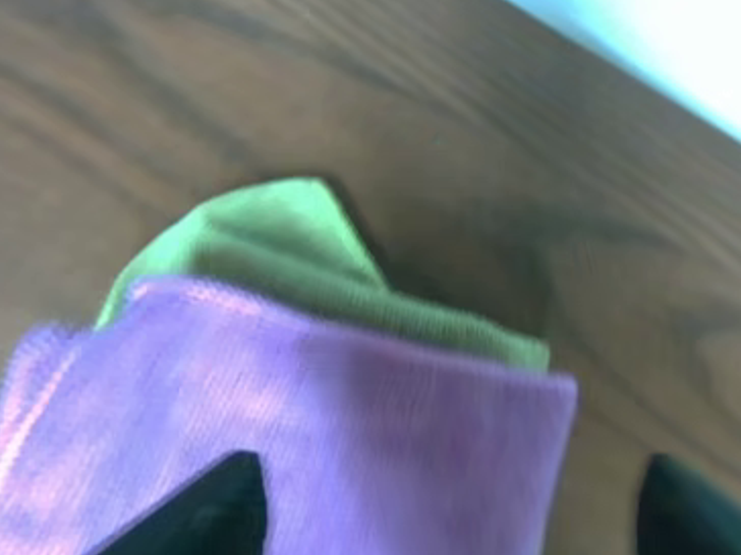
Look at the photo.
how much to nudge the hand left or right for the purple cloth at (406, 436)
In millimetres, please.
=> Approximately 11 mm to the left.
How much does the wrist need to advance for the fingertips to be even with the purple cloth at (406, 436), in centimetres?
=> 8.0 cm along the approach axis.
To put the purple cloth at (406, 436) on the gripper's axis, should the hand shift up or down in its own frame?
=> You'd move down.
